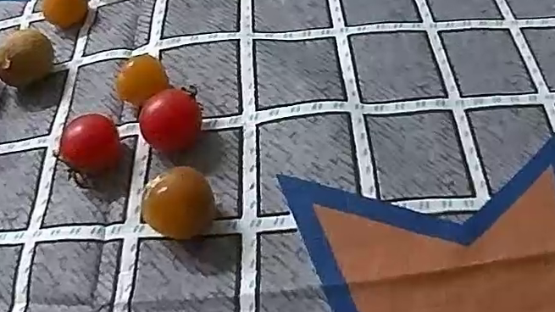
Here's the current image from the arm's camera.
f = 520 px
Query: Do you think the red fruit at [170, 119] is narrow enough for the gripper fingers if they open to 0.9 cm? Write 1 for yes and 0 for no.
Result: 0
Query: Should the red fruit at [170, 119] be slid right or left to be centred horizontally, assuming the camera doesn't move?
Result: right
